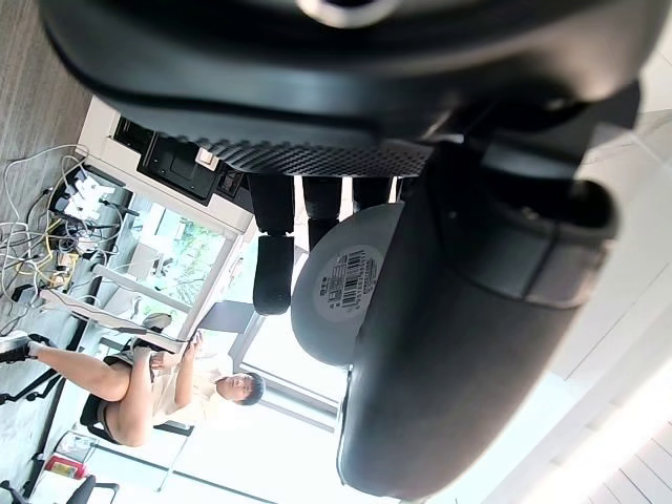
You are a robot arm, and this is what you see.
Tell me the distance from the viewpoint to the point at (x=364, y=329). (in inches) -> approx. 2.6 in
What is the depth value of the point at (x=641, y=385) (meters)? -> approx. 1.503 m
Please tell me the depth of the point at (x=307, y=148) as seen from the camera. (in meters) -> approx. 0.074 m
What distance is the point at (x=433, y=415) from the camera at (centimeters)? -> approx. 6.0 cm
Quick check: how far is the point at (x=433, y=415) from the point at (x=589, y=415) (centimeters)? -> approx. 209.2 cm
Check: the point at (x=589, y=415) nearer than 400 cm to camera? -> yes
